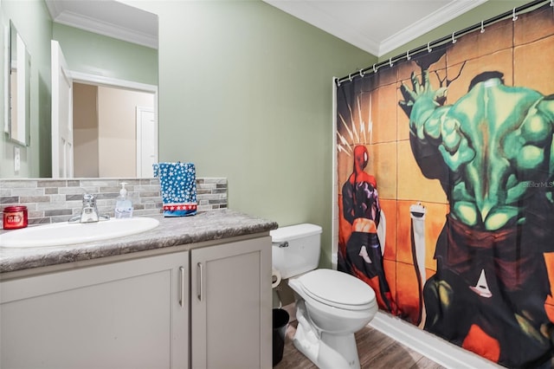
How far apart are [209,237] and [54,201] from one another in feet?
2.43

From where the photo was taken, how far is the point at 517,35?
1.18 m

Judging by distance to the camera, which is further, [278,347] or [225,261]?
[278,347]

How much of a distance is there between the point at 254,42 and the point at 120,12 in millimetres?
771

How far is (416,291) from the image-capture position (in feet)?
5.16

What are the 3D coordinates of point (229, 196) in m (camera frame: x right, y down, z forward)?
(-0.30, 0.07, 1.56)

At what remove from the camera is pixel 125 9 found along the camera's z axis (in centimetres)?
123

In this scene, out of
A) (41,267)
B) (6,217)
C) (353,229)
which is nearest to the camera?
(41,267)

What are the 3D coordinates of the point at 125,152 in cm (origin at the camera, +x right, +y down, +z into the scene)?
(-76, -16, 124)

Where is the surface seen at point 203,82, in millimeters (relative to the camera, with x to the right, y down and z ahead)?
(-434, -603, 1458)

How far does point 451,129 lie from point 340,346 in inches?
53.5

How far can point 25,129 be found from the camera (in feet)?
3.38

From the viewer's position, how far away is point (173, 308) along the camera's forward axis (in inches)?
33.4

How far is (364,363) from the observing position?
1476 mm

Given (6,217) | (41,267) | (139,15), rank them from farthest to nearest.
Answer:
(139,15), (6,217), (41,267)

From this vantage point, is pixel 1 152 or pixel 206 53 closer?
pixel 1 152

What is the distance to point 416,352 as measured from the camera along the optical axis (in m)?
1.56

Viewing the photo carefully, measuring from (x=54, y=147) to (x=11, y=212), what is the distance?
1.03 feet

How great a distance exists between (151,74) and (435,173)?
5.57 ft

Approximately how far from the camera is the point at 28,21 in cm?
103

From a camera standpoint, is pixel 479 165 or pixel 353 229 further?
pixel 353 229

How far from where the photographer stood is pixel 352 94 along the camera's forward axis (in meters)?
1.92

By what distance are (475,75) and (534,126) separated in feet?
1.24
